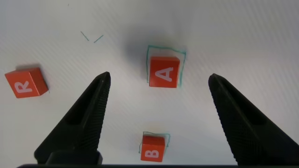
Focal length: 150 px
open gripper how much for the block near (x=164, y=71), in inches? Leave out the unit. 1.1
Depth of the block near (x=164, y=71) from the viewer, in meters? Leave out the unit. 0.152
